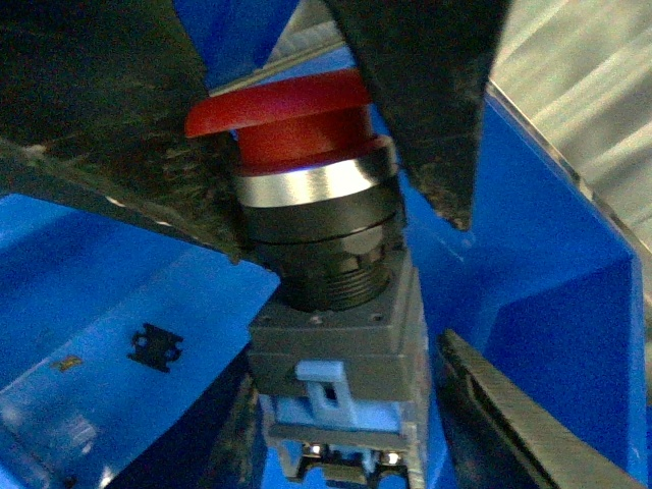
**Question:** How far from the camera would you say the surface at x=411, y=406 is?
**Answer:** 7.1 centimeters

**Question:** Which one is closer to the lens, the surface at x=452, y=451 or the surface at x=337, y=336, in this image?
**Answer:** the surface at x=337, y=336

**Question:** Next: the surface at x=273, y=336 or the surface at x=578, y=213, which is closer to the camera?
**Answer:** the surface at x=273, y=336

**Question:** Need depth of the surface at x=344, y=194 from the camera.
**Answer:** 6.5 centimeters

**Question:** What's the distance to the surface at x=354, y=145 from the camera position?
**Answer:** 6.8 centimeters

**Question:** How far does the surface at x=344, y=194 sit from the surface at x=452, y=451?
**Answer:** 6.4 centimeters

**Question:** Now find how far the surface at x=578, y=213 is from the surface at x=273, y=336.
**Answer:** 50.2 centimeters

